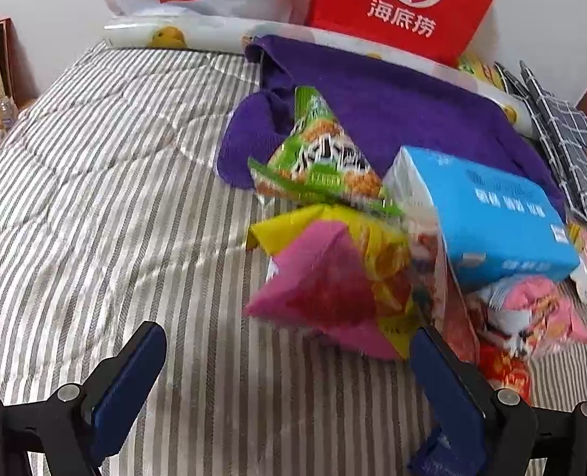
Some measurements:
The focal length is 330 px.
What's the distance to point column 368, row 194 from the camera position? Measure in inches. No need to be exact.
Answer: Roughly 6in.
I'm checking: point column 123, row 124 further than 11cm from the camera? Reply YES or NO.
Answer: YES
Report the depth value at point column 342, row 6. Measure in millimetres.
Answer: Point column 342, row 6 sits about 350mm away.
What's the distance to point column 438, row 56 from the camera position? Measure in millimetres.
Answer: Around 393mm.
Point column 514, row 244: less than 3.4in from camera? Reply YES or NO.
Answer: NO
